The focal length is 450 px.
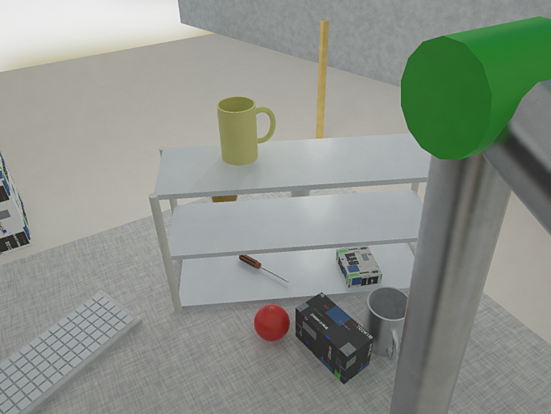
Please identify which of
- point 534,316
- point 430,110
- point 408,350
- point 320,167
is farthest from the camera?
point 534,316

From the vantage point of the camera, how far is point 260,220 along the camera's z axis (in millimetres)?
893

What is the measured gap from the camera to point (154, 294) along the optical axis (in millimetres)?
937

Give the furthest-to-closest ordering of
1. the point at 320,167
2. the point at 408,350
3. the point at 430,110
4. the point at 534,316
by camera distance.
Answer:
the point at 534,316 > the point at 320,167 > the point at 408,350 > the point at 430,110

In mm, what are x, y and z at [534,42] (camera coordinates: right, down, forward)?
(162, -102, 283)

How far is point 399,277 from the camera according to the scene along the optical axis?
949 mm

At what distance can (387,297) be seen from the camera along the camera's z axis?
32.38 inches

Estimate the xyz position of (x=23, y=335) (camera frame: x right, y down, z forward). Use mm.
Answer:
(-476, 243, 860)

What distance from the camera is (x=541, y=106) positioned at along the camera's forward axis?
0.889 ft

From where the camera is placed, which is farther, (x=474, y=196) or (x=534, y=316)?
(x=534, y=316)

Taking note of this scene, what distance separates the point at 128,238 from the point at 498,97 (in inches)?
37.54

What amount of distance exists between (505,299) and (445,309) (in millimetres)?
1901

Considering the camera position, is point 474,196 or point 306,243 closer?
point 474,196

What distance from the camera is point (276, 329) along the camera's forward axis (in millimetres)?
804

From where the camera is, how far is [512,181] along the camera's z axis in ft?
0.95

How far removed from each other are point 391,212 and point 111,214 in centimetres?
205.6

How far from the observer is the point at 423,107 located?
31.7 cm

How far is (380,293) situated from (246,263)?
30.7 centimetres

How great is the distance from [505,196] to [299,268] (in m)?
0.67

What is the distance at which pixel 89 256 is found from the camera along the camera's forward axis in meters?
1.03

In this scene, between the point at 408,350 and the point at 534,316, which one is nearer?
the point at 408,350

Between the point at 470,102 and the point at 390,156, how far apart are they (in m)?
0.55

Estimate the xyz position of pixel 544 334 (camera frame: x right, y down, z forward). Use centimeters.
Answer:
(111.8, 53.1, 189.1)
